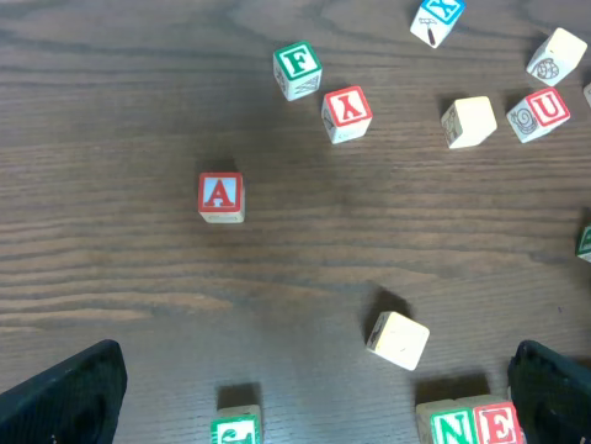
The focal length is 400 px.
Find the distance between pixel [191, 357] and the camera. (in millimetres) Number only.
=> 290
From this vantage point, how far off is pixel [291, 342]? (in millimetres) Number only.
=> 295
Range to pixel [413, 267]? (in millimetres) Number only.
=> 312
